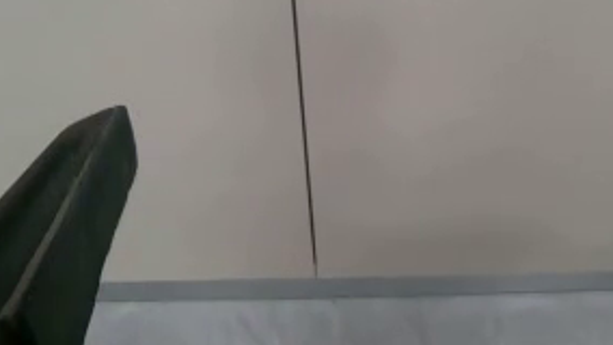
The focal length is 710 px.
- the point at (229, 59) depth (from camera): 0.567 meters
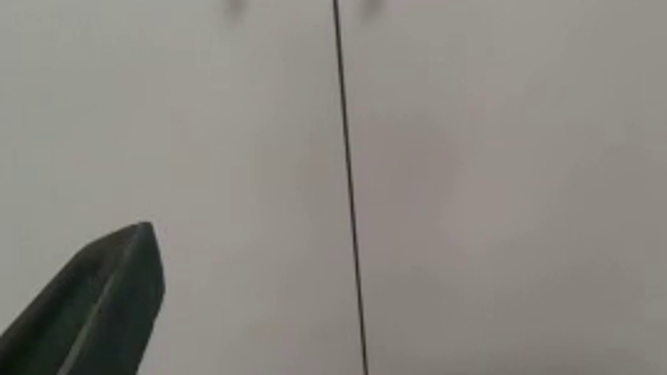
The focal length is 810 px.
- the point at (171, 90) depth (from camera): 0.540 meters
